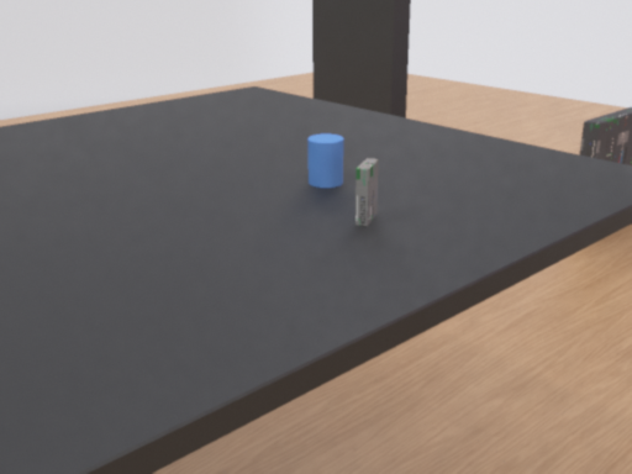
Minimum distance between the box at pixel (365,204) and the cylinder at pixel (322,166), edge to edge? 111 mm.
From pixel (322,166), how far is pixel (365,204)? 158 mm.
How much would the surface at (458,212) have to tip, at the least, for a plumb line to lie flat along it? 90 deg.
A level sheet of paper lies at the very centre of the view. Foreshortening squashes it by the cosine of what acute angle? 68 deg.
